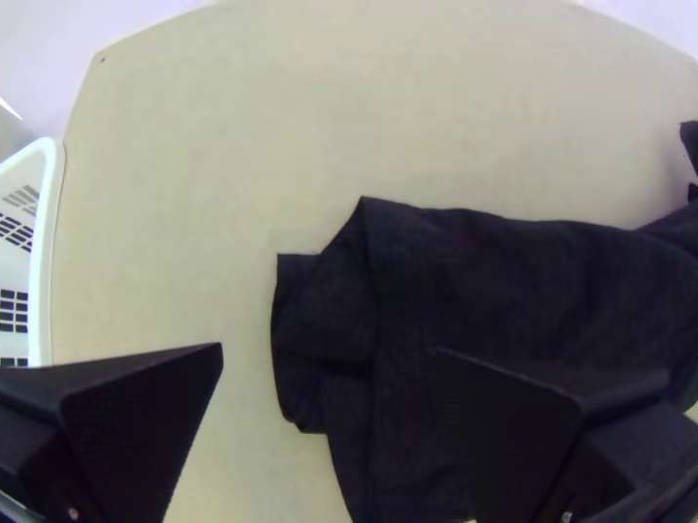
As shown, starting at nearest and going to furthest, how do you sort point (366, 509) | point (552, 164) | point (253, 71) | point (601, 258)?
point (366, 509)
point (601, 258)
point (552, 164)
point (253, 71)

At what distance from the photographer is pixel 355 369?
0.169 m

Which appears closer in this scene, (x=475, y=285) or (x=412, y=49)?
(x=475, y=285)

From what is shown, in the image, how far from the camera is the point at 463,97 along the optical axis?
0.212m

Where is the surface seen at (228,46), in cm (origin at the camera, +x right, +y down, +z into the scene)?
(-10.0, -18.9, 23.3)

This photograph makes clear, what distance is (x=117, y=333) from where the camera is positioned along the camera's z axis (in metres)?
0.182

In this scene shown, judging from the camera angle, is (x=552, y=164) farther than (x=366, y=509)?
Yes

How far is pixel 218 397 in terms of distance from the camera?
0.567 feet

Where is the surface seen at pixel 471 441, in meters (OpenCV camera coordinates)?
(0.033, 0.046, 0.074)

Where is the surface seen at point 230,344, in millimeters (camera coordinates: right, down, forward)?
(-68, 48, 180)

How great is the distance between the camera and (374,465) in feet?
0.509

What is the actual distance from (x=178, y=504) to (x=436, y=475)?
16.5cm

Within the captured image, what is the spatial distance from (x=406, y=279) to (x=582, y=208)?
0.472 feet

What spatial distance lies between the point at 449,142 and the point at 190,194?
17.4cm

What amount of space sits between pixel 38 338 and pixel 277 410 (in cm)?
20.4

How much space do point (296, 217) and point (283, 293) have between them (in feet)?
0.154

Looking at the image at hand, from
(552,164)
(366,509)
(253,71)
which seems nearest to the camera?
(366,509)

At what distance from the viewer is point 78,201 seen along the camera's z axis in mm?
206

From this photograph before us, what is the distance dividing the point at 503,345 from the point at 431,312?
0.154 feet

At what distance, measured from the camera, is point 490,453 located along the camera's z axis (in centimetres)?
6.6

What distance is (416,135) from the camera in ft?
0.674

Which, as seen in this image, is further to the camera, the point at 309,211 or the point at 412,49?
the point at 412,49

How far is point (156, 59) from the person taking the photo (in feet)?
0.776
